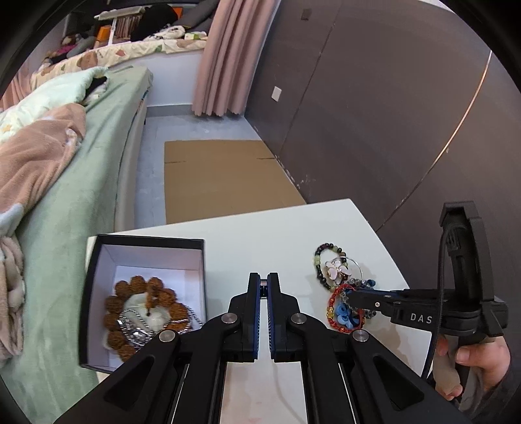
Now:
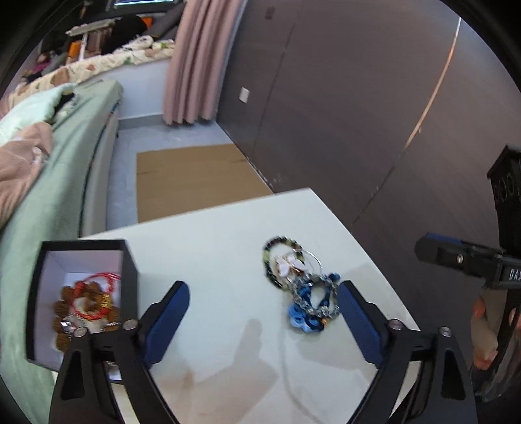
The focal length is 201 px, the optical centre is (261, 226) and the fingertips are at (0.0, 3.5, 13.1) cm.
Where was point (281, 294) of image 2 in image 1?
[329, 294]
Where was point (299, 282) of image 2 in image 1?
[345, 285]
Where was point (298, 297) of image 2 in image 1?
[347, 298]
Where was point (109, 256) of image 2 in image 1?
[175, 253]
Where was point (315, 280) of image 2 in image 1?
[358, 284]
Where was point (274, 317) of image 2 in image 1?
[323, 314]
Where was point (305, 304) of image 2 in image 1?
[351, 305]
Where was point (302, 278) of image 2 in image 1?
[347, 281]
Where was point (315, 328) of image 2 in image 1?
[356, 326]
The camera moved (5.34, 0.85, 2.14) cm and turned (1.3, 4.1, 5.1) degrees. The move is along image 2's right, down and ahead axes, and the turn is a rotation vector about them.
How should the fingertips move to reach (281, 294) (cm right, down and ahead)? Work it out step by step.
Match in image 1: (329, 294)
Lens distortion: too large to triangulate
Estimated depth ≈ 21.2 cm
Right of the camera ≈ 2.2 cm
Down from the camera ≈ 7.4 cm
From the fingertips = (right, down, depth) − fingertips = (2.2, 7.4, 21.2) − (0.0, 3.5, 13.1) = (2.2, 3.9, 8.1) cm
Between the fingers? no
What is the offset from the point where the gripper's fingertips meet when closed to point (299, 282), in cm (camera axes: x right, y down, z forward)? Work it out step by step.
Match in image 1: (345, 285)
Lens distortion: too large to triangulate
Estimated depth ≈ 21.2 cm
Right of the camera ≈ 4.2 cm
Down from the camera ≈ 6.1 cm
From the fingertips = (right, down, depth) − fingertips = (4.2, 6.1, 21.2) − (0.0, 3.5, 13.1) = (4.2, 2.6, 8.1) cm
Between the fingers? no
